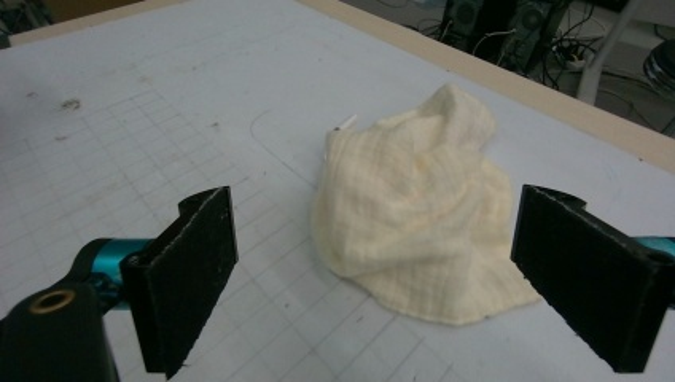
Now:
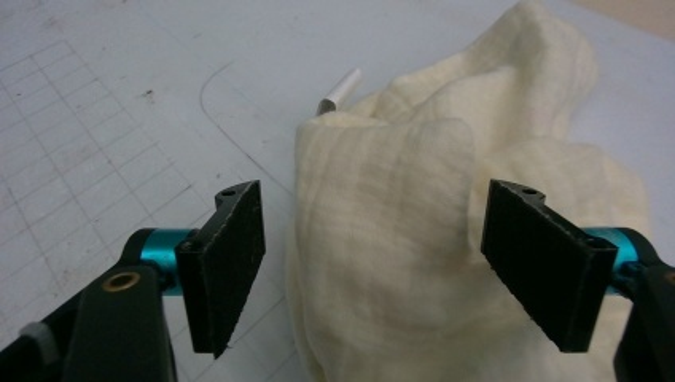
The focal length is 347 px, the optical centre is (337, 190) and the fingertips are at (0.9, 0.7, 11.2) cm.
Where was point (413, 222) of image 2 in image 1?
[384, 172]
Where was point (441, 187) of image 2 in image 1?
[398, 155]
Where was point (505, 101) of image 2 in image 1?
[435, 130]
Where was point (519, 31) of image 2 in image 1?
[445, 98]
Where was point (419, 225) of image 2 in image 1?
[387, 173]
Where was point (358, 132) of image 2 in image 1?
[359, 133]
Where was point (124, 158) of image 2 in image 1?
[202, 161]
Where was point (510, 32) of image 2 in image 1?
[440, 98]
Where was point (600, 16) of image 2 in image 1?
[504, 97]
